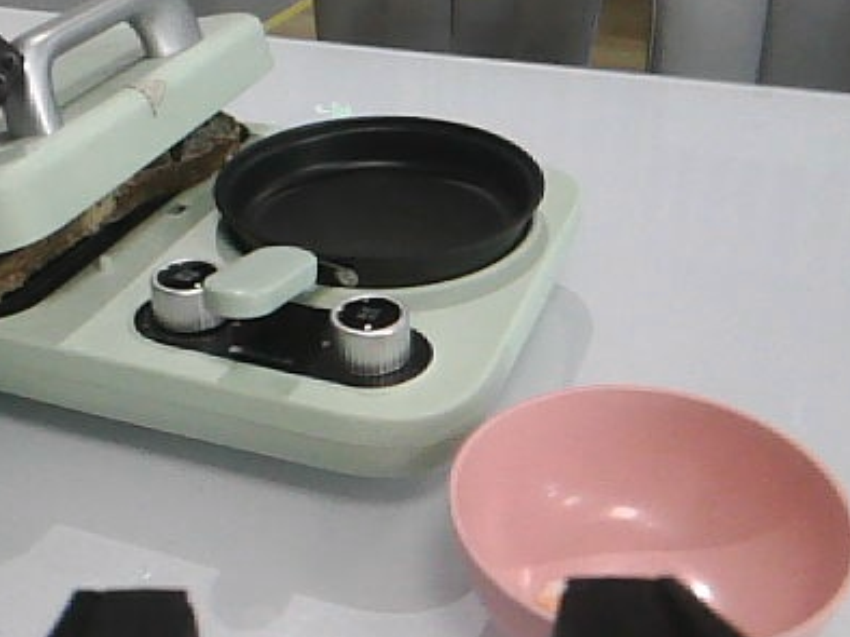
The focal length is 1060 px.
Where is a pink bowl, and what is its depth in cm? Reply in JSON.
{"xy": [605, 480], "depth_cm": 41.0}
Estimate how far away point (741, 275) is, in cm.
60.0
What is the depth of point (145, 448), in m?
0.481
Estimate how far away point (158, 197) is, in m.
0.562
